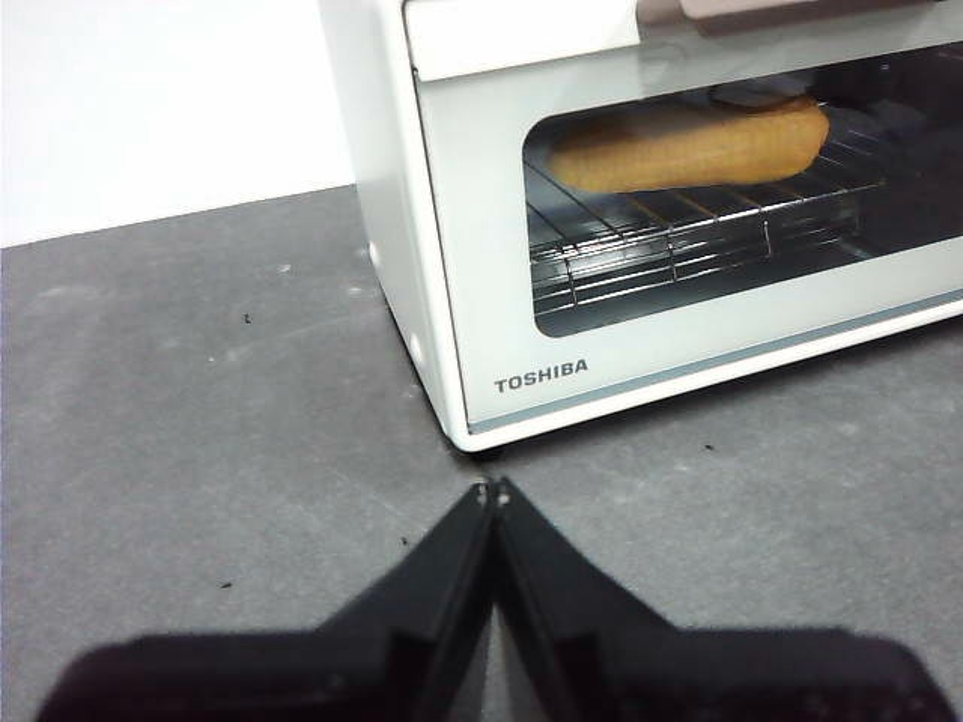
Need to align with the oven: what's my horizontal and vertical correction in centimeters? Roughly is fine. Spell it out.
Right eleven centimetres, up four centimetres.
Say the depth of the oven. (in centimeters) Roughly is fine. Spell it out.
Thirty-one centimetres.
